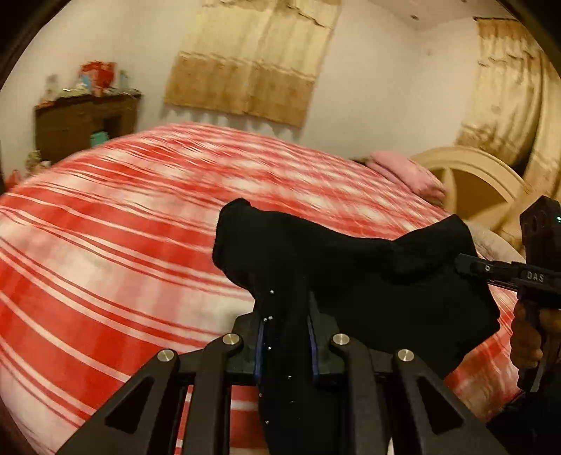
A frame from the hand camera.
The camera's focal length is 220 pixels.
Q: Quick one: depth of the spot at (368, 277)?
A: Around 16.4 centimetres
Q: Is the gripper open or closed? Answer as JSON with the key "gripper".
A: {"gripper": "open"}
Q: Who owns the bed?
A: The photo can't show who owns the bed.
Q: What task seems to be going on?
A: Handling dark cloth on a bed
